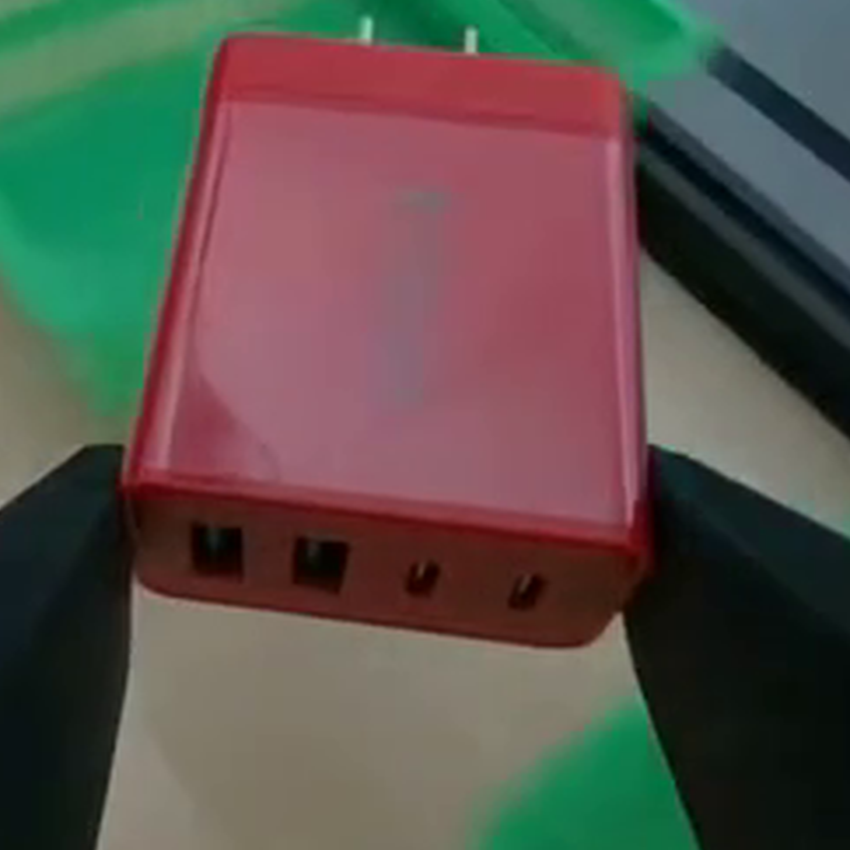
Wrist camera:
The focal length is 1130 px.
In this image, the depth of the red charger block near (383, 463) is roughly 102 mm.
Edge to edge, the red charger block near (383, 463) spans 46 mm.
